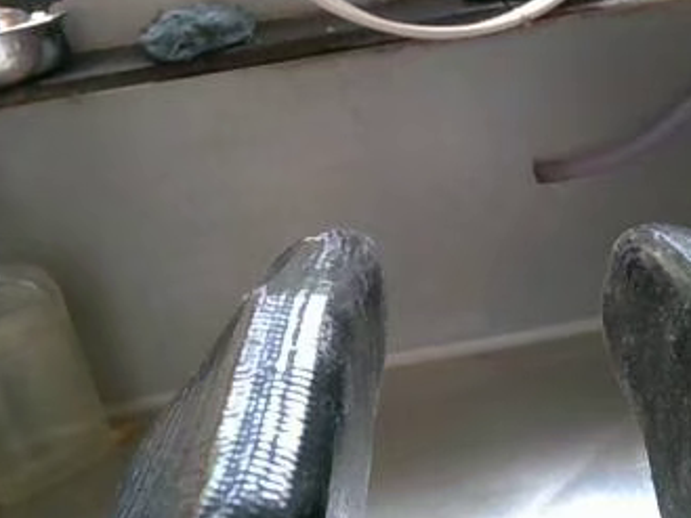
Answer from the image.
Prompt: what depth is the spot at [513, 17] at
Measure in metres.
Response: About 0.453m

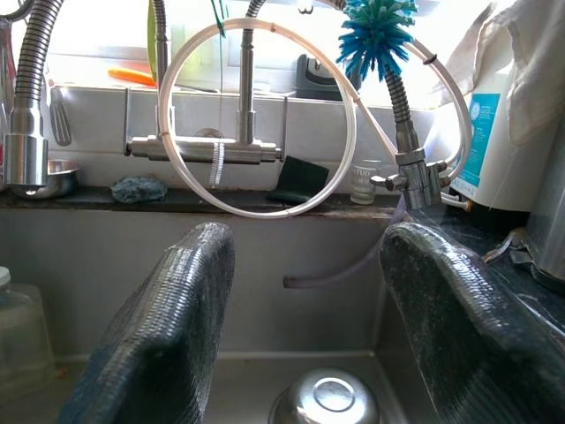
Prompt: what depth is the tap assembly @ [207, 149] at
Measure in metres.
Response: About 0.416m

